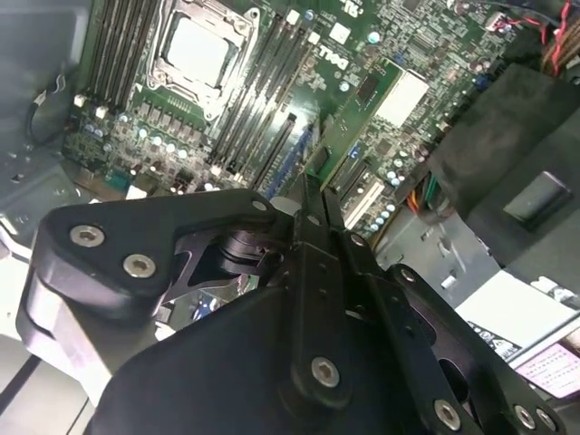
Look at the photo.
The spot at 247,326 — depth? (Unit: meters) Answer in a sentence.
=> Seen from the camera, the spot at 247,326 lies at a depth of 0.075 meters.
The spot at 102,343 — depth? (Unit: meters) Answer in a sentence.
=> Seen from the camera, the spot at 102,343 lies at a depth of 0.066 meters.
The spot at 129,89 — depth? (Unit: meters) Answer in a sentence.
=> Seen from the camera, the spot at 129,89 lies at a depth of 0.320 meters.
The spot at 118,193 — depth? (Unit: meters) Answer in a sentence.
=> Seen from the camera, the spot at 118,193 lies at a depth of 0.361 meters.
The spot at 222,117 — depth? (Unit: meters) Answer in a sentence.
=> Seen from the camera, the spot at 222,117 lies at a depth of 0.329 meters.
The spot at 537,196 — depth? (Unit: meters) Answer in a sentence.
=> Seen from the camera, the spot at 537,196 lies at a depth of 0.207 meters.
